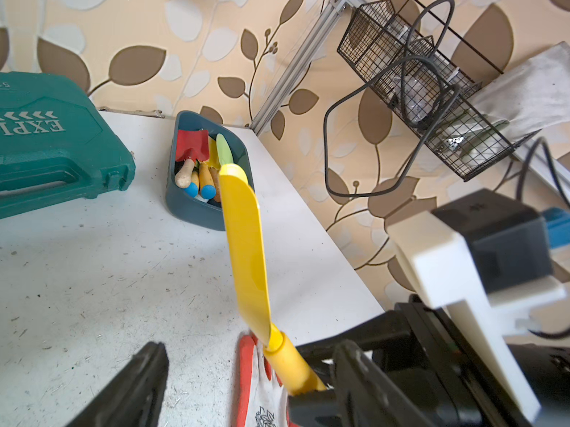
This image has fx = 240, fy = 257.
**Question:** Which side of the fingers is the handle at pixel (183, 178) on, and how far over? I need it in mm.
**Answer:** 104 millimetres to the left

**Question:** Which side of the fingers is the red shovel at pixel (192, 141) on, and how far over? I need it in mm.
**Answer:** 113 millimetres to the left

**Question:** Which side of the fingers is the yellow shovel at pixel (296, 375) on, and how far over? I need it in mm.
**Answer:** 27 millimetres to the right

**Question:** How far away along the pointing direction is the yellow shovel at pixel (296, 375) from the gripper fingertips? I need it in mm.
**Answer:** 27 millimetres

**Question:** Approach-axis distance from fingertips to the red shovel at pixel (192, 141), please. I need it in mm.
**Answer:** 422 millimetres

**Question:** Checking: how far is the handle at pixel (183, 178) from my camera right now? I need it in mm.
**Answer:** 373 millimetres

**Question:** Am I supposed to move up or down in my camera frame to point at the yellow shovel at pixel (296, 375)?
**Answer:** down

